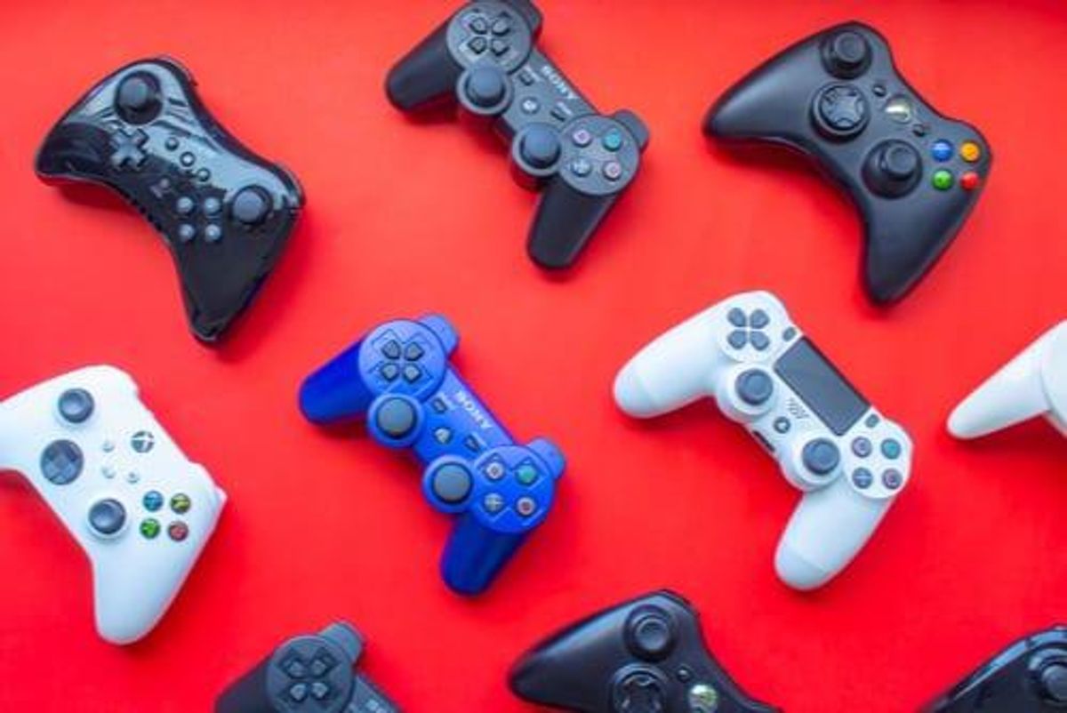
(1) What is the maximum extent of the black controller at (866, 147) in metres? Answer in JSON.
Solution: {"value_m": 0.15}
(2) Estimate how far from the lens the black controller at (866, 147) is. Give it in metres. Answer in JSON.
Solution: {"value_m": 1.36}
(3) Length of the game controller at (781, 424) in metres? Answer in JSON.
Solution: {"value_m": 0.16}
